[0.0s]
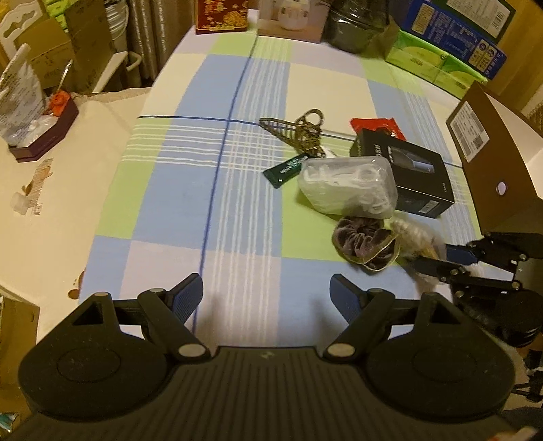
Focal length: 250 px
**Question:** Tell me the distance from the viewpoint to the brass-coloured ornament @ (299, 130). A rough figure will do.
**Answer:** 30 cm

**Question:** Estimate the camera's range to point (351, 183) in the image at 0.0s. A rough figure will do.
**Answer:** 21 cm

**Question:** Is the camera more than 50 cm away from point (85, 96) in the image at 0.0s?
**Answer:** yes

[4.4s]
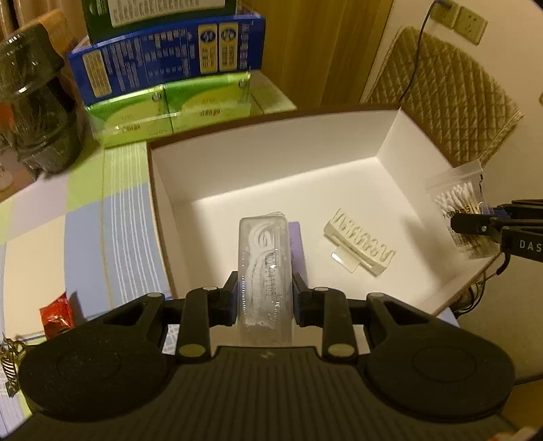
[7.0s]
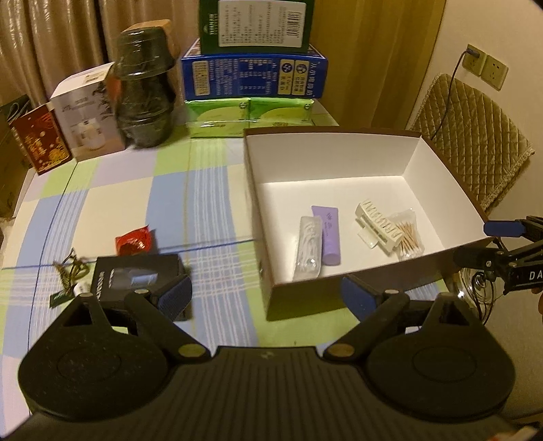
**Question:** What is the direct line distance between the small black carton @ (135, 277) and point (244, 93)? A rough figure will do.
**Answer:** 38 cm

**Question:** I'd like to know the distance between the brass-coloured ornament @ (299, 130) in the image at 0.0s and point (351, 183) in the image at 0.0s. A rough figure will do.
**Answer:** 13 cm

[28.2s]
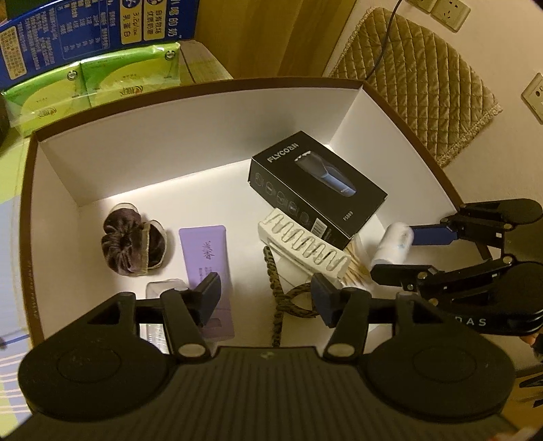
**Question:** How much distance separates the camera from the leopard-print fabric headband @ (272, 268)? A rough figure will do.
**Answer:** 24 cm

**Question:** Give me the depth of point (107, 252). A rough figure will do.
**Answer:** 19 cm

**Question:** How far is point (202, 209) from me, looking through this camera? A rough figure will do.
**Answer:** 26 cm

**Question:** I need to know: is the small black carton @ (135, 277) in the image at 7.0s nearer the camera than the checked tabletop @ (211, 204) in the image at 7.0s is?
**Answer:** yes

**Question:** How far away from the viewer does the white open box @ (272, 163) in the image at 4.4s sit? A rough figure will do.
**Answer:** 32 cm

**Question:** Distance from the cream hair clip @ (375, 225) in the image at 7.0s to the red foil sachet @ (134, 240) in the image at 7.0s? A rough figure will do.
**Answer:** 35 cm

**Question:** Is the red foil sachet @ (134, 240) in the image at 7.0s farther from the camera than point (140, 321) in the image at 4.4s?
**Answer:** yes

